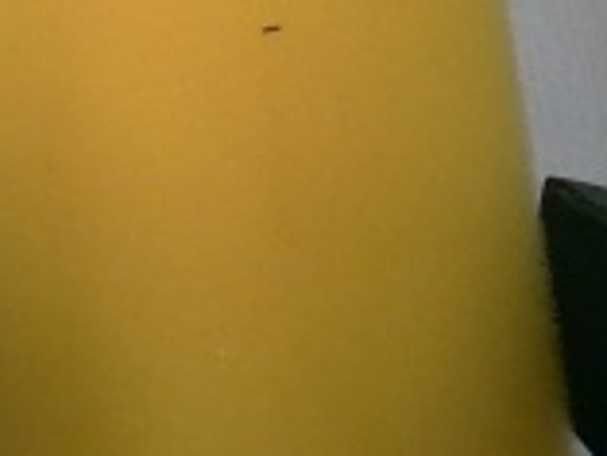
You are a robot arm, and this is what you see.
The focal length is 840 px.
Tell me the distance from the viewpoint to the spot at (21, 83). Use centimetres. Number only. 7.3
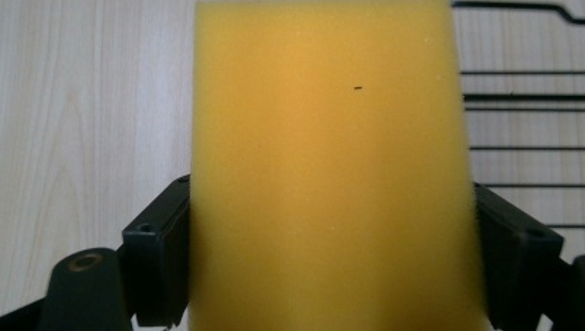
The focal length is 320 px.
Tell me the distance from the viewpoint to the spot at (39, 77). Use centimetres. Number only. 17.5
